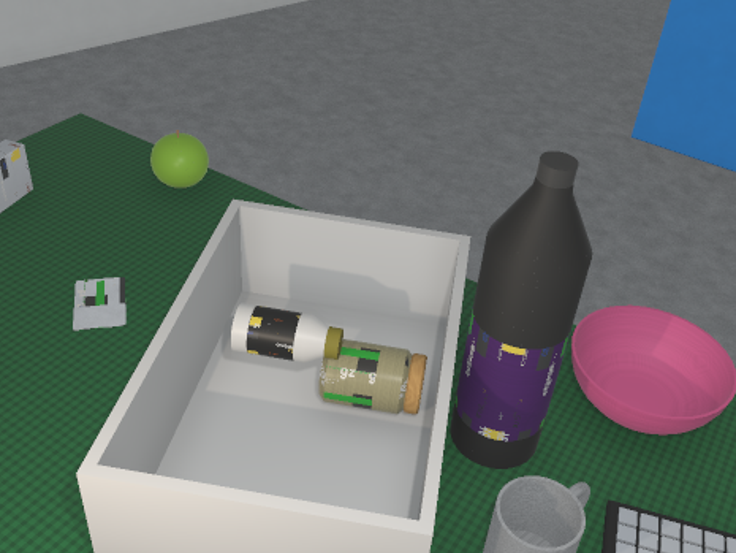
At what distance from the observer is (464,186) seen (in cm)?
284.6

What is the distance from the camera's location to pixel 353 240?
89.7 centimetres

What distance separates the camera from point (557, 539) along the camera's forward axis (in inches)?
27.83

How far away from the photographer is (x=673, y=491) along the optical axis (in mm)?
777

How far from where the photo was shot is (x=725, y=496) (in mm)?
777

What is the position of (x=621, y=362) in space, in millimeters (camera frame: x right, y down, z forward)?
(279, 94, 904)

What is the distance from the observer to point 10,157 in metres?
1.050

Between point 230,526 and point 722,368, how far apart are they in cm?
53.1

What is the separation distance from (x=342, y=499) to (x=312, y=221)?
0.301 metres

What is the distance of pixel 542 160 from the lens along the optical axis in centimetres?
62.9

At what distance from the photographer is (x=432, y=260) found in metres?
0.895

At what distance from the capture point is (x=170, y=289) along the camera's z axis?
96.5 cm

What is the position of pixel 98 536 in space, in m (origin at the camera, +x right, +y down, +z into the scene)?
(-0.208, 0.201, 0.650)

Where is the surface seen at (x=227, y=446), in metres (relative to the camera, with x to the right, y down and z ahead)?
(-0.132, 0.159, 0.784)
